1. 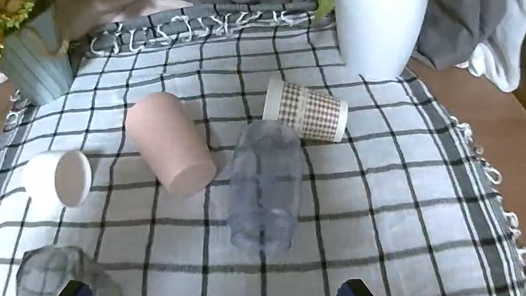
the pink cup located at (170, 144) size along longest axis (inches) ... 4.9
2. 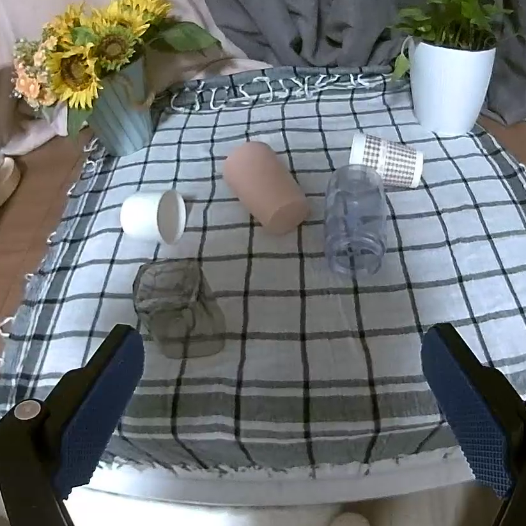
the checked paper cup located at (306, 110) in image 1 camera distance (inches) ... 14.4
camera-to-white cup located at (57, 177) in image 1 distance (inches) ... 14.1
